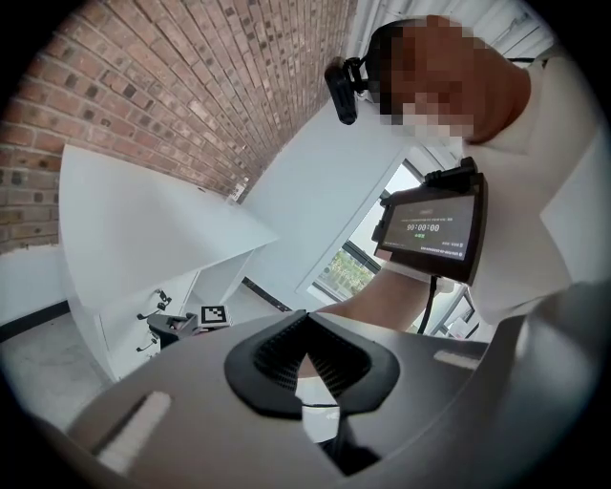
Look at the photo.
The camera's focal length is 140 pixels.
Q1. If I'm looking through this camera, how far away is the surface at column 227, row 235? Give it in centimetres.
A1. Maybe 53.3 cm.

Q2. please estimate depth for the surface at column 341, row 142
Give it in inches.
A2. Roughly 58.0 in.

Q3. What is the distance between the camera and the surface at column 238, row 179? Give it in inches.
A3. 47.2 in.

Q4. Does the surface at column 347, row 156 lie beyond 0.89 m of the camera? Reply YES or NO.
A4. YES

